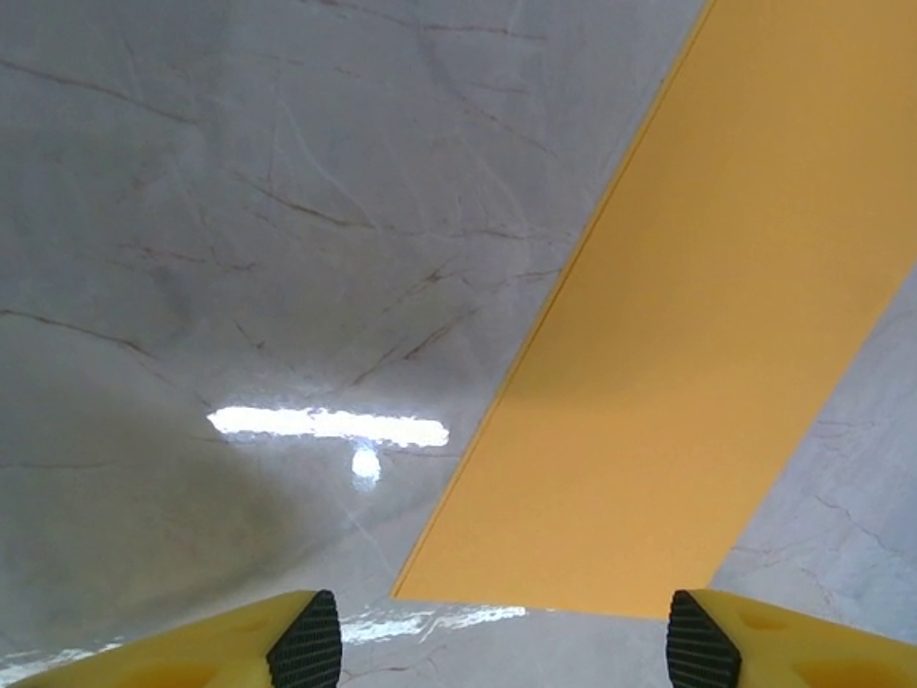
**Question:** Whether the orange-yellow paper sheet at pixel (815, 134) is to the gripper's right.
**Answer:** yes

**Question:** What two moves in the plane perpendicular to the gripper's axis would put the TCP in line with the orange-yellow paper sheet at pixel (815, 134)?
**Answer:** 0.06 metres right, 0.06 metres up

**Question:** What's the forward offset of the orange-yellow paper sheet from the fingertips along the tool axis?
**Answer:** around 0.06 metres

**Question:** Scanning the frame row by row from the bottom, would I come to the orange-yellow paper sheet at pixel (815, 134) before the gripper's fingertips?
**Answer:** no

